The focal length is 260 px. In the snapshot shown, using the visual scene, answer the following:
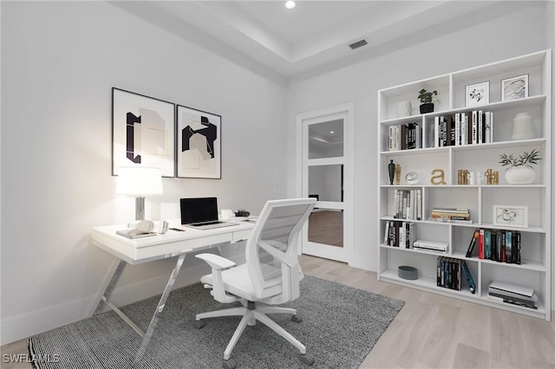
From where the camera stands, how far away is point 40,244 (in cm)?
198

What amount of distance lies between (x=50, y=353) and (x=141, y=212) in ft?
3.48

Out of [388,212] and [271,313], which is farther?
[388,212]

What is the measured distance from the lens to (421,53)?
9.98ft

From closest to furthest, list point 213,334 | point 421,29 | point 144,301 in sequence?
point 213,334, point 144,301, point 421,29

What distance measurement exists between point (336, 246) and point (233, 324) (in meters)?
2.17

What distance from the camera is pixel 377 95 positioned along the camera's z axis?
330 centimetres

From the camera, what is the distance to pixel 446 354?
1698mm

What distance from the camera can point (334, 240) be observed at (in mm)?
3834

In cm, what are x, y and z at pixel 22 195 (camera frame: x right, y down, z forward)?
(-188, 8, 190)

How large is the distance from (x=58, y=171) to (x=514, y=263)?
394cm

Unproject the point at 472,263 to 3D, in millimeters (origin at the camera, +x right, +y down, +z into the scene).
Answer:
(2031, 828, 2684)

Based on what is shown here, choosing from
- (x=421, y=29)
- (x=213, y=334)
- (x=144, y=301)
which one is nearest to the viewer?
(x=213, y=334)

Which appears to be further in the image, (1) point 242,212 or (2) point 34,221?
(1) point 242,212

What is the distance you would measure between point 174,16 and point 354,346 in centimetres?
351

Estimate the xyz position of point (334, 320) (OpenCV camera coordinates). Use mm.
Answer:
(471, 1124, 2131)

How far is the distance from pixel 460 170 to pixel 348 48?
2051 millimetres

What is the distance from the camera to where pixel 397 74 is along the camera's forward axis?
10.5 feet

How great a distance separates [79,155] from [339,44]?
123 inches

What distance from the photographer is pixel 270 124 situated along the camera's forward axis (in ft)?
13.3

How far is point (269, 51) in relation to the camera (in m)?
3.50

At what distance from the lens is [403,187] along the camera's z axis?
3.06 metres

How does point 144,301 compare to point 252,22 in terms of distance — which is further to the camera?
point 252,22
